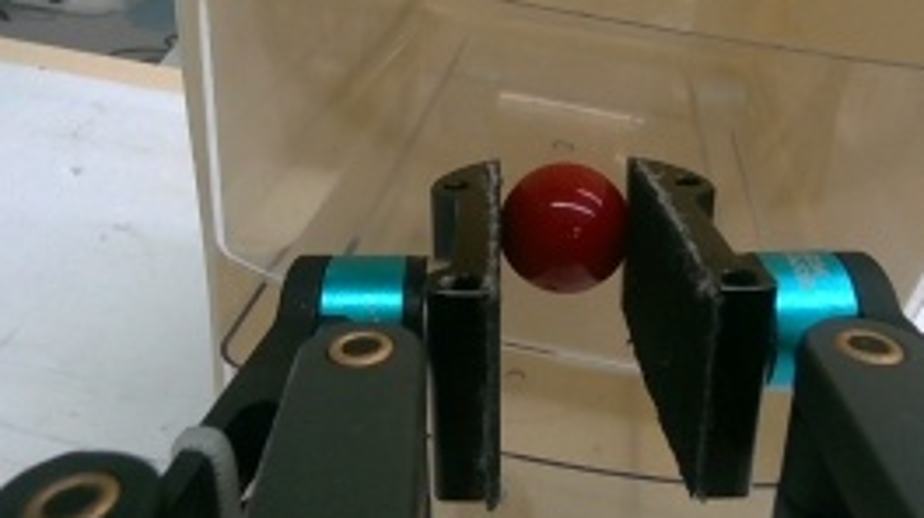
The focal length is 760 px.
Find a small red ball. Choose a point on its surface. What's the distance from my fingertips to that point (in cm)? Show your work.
Where the fingertips would meet: at (545, 257), depth ~ 11.2 cm
Small red ball: at (565, 204), depth ~ 11.3 cm
Forward = object depth - fingertip depth = 11.3 - 11.2 = 0.1 cm
Right of the fingertips ~ 0.3 cm
Down from the fingertips ~ -0.8 cm
Total distance = sqrt(forward**2 + right**2 + down**2) = sqrt(0.1**2 + 0.3**2 + (-0.8)**2) = 0.9 cm
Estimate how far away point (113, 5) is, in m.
2.40
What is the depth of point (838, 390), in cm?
6.4
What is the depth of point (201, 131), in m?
0.13
